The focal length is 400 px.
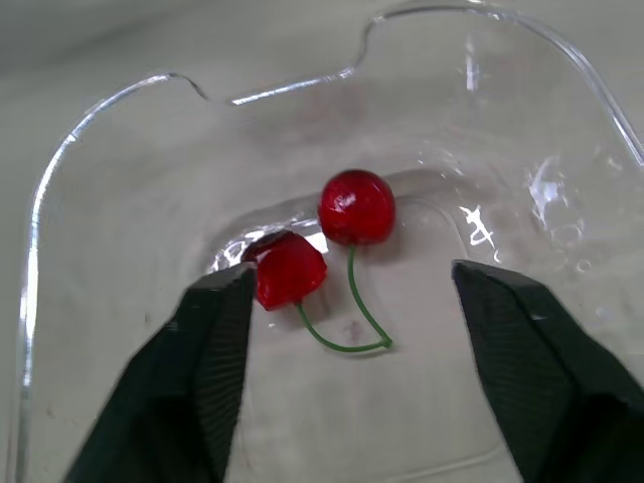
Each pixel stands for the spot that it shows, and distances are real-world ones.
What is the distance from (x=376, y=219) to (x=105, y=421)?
0.366 ft

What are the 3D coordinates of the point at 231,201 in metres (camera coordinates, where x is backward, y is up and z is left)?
(-0.184, 0.019, 0.042)

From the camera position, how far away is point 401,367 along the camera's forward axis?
14.7 centimetres

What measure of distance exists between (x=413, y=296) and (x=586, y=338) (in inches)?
3.66

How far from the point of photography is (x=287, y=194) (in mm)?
180

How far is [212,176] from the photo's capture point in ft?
0.622

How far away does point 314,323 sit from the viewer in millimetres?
159

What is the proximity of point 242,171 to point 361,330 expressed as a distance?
0.094 meters

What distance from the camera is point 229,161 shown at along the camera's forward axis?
0.191 m

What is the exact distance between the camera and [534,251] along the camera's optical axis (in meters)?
0.153

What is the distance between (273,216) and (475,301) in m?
0.109

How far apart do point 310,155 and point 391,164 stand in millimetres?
39

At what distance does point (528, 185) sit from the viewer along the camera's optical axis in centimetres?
16.3

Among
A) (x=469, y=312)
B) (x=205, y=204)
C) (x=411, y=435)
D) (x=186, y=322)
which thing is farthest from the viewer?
(x=205, y=204)

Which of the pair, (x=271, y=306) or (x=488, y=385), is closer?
(x=488, y=385)

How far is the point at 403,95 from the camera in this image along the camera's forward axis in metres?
0.187

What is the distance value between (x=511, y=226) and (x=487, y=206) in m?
0.013

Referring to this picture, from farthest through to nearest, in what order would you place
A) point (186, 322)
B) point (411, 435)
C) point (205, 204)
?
point (205, 204)
point (411, 435)
point (186, 322)

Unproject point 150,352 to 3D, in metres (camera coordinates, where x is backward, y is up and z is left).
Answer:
(-0.067, -0.019, 0.030)

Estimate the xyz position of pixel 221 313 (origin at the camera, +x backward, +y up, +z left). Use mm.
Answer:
(-74, -13, 19)

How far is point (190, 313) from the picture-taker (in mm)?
73

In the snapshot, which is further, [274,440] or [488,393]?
[274,440]

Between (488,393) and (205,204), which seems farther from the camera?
(205,204)
